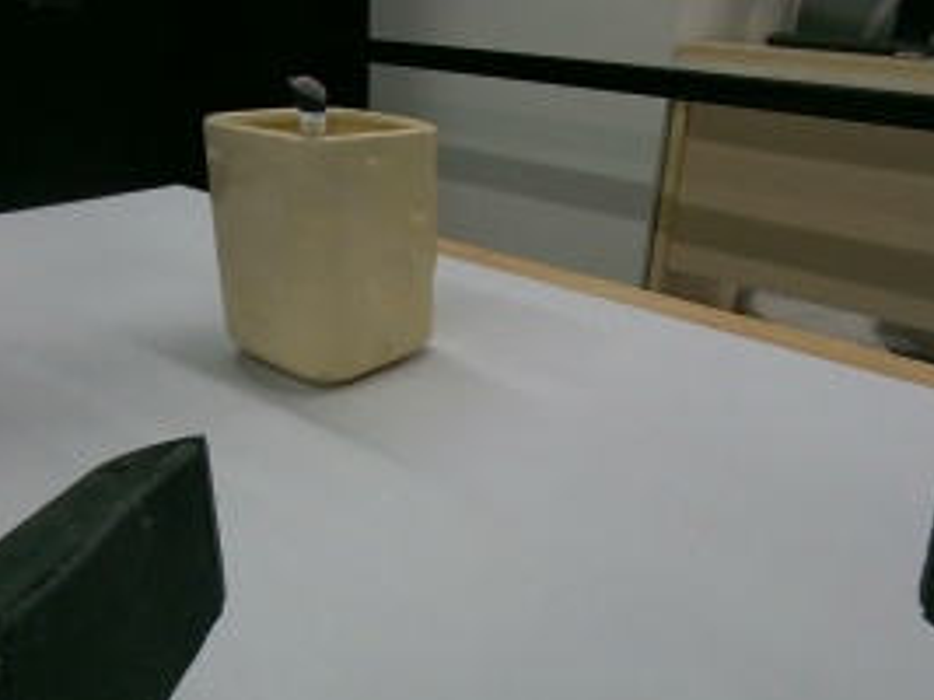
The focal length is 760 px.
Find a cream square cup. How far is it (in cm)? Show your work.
Location: (323, 197)
Endpoints: (320, 138), (320, 383)
Size in the image = 383 - 138 = 245 px
Actual size: about 10.4 cm
Depth = focal length * actual size / size in the image = 760 * 10.4 / 245 = 32.3 cm
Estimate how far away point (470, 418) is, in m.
0.329
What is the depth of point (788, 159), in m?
1.362
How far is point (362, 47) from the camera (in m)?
1.342
